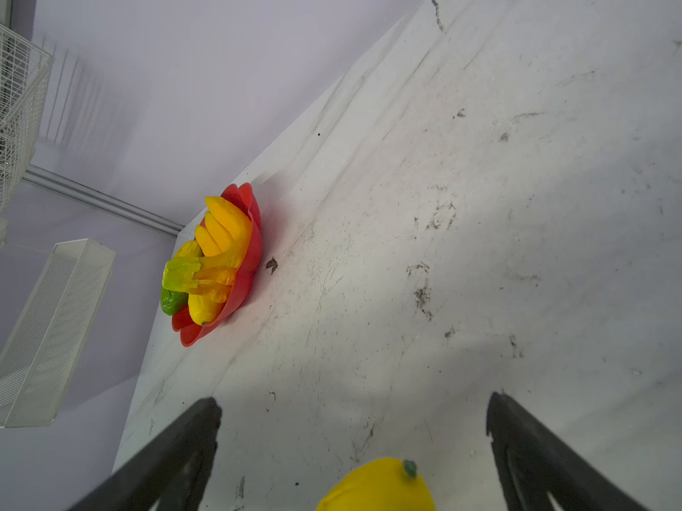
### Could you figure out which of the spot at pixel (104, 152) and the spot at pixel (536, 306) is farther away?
the spot at pixel (104, 152)

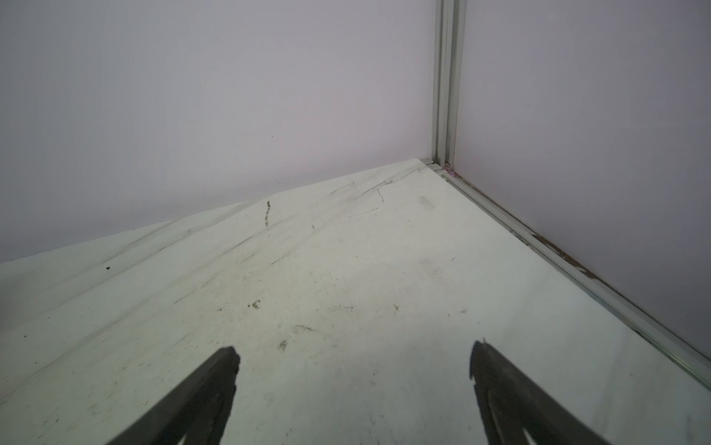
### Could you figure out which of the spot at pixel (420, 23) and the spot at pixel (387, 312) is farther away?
the spot at pixel (420, 23)

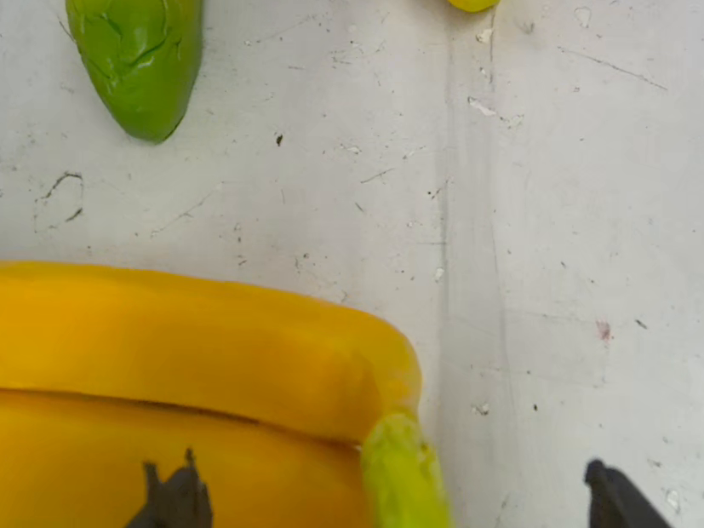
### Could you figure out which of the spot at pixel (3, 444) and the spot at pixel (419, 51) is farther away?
the spot at pixel (419, 51)

